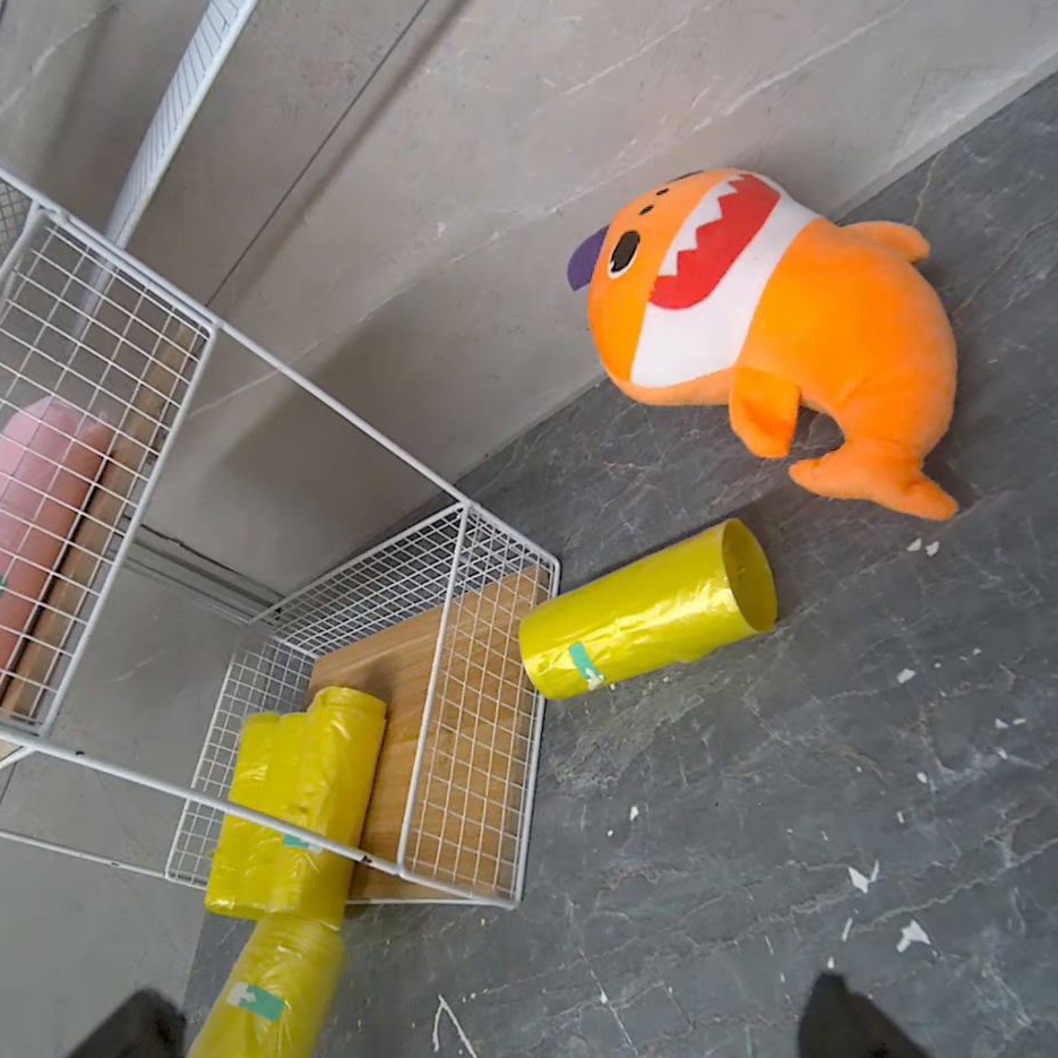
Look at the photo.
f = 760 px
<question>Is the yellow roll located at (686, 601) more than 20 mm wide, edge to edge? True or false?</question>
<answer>true</answer>
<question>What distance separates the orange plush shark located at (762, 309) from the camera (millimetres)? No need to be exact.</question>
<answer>roughly 346 mm</answer>
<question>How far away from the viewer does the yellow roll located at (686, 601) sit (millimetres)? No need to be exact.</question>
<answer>roughly 345 mm</answer>
